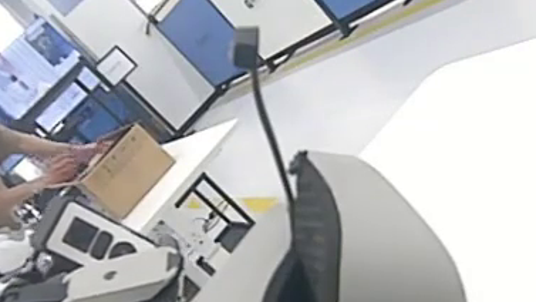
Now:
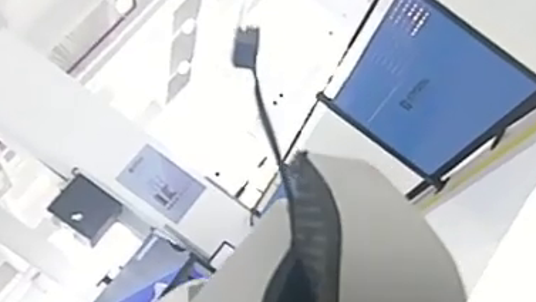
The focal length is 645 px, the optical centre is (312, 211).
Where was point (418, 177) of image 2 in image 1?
[327, 19]
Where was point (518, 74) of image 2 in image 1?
out of view
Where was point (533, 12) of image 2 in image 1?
out of view
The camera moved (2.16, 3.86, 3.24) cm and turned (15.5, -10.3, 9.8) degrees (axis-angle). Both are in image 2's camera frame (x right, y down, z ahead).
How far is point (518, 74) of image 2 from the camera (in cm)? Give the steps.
Match in image 1: out of view, so can't triangulate
Depth ≈ 322.4 cm
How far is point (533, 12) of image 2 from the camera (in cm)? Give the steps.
Match in image 1: out of view, so can't triangulate
Depth ≈ 291.2 cm
